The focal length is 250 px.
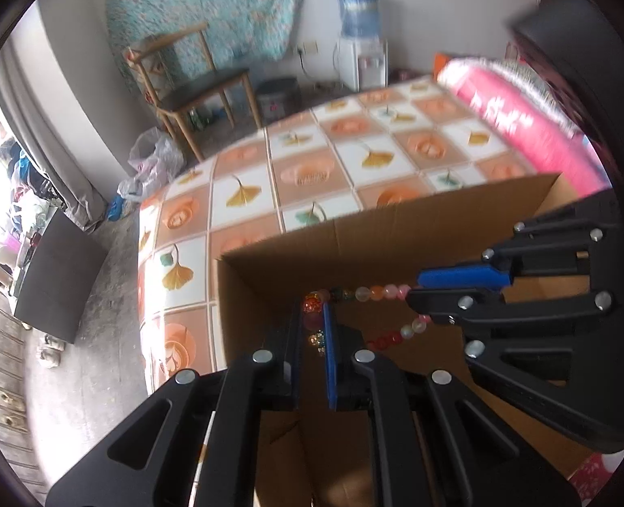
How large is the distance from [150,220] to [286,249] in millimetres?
326

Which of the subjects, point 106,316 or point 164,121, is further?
point 164,121

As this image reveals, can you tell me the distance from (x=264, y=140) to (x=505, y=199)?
38.4cm

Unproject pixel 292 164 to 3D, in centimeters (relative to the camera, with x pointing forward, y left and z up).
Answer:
(34.8, 2.9, 13.0)

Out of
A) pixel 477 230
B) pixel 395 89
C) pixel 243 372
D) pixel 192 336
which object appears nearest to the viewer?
pixel 243 372

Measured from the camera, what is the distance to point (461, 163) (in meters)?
0.303

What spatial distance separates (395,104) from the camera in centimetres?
40.2

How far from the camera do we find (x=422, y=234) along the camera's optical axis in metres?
0.172

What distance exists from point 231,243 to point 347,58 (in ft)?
5.249

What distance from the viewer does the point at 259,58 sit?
1.227m

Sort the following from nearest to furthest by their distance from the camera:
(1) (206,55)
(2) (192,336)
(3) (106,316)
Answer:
(2) (192,336) < (3) (106,316) < (1) (206,55)

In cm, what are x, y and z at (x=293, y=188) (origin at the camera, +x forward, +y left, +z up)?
(32.2, 2.4, 8.6)

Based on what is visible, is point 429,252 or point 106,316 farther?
point 106,316

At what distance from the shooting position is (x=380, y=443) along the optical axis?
0.153ft

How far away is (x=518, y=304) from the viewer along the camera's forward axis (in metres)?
0.066

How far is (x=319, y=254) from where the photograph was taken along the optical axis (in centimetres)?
16.3

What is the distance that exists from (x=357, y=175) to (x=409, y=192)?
7.4 centimetres

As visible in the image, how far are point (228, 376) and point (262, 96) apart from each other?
1.406 meters

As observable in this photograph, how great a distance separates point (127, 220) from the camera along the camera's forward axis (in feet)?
3.516

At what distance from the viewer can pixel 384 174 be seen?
0.311 m

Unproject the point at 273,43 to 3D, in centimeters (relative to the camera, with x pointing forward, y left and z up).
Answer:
(114.8, 24.9, 133.2)

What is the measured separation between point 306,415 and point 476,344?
16.7 centimetres

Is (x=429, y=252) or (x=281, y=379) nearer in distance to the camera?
(x=281, y=379)
